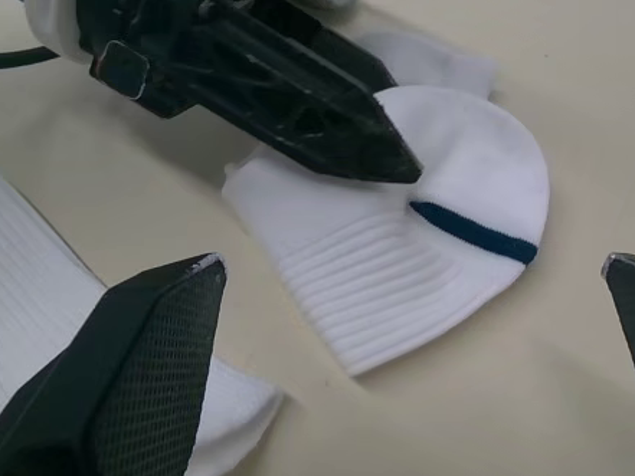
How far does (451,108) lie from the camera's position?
0.20 metres

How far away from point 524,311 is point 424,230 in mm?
41

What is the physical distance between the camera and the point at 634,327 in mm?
90

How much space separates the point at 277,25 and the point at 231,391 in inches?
4.87

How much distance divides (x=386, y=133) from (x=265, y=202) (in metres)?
0.05

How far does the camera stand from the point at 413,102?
0.637 ft

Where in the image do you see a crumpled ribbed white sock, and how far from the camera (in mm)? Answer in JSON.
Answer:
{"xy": [406, 230], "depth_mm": 179}

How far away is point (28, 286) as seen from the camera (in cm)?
19.7

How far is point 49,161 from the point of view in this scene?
231 millimetres

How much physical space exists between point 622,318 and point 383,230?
89 millimetres

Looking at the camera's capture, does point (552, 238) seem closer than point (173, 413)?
No

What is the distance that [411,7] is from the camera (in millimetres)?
272

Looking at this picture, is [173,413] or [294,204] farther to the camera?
[294,204]

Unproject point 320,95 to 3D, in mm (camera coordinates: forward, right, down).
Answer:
(154, 1, -39)

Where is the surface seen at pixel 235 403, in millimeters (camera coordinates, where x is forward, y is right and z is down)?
(157, -22, 45)

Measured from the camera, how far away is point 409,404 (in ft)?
0.54

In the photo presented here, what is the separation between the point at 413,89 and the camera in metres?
0.20
